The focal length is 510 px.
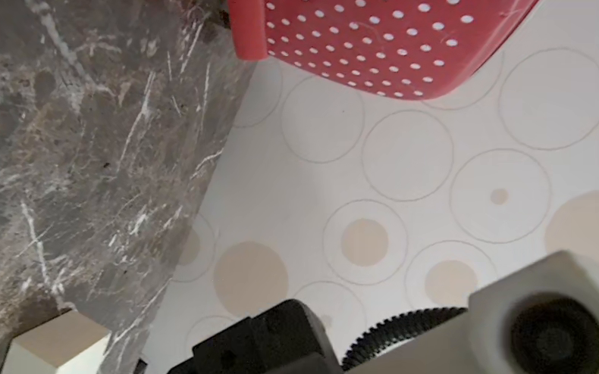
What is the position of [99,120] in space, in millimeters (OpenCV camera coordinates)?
(-121, -38, 291)

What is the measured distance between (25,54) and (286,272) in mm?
543

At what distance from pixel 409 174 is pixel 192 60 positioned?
362 mm

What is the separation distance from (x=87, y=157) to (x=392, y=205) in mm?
469

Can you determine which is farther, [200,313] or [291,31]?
[200,313]

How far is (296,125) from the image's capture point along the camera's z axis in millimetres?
696

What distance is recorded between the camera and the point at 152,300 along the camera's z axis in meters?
0.592

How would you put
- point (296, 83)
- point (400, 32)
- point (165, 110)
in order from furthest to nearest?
point (296, 83), point (165, 110), point (400, 32)

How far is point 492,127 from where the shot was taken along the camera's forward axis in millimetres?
681

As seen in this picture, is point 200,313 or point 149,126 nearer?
point 149,126

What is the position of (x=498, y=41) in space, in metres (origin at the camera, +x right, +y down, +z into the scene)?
(0.113, -0.081, 0.357)

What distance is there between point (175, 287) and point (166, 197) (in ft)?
0.905

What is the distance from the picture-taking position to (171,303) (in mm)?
722

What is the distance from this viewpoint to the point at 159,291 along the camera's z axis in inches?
23.84

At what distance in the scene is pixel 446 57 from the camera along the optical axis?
1.220 feet

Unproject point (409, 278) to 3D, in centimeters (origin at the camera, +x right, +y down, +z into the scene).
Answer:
(13.0, 11.3, 69.8)

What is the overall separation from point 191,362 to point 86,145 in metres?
0.155

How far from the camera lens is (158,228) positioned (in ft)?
1.637

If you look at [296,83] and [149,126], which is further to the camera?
[296,83]

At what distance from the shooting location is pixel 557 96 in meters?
0.675

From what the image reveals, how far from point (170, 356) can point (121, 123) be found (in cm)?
50.0

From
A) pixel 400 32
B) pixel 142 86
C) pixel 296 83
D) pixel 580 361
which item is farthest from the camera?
pixel 296 83

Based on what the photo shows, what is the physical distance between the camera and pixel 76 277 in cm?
34.3
